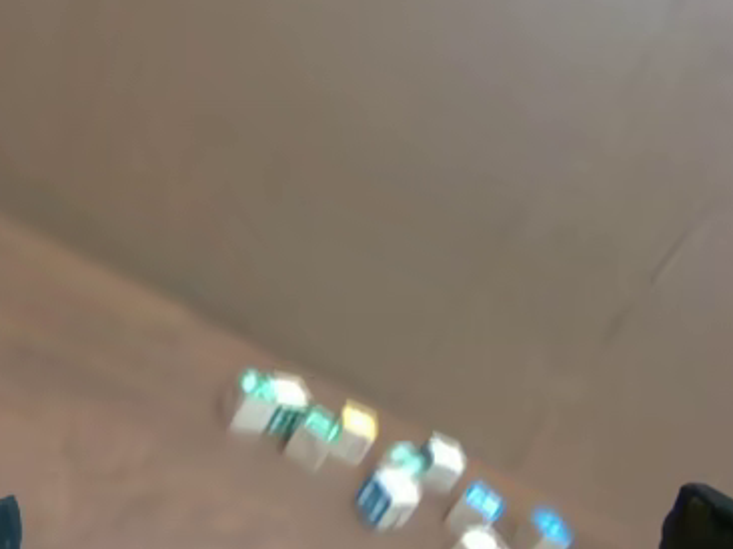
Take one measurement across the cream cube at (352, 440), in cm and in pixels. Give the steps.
True size: about 4.9 cm
Endpoints: (346, 462), (364, 407)
Apparent size = sqrt((364 - 346)^2 + (462 - 407)^2) = 58 px
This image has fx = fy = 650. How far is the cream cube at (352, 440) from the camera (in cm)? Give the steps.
Depth = focal length * true size / apparent size = 650 * 4.9 / 58 = 54.9 cm
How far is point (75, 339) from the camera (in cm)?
49.0
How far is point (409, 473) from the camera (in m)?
0.508
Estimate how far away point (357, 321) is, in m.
0.642
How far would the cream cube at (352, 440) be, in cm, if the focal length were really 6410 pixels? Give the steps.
Depth = focal length * true size / apparent size = 6410 * 4.9 / 58 = 541.5 cm
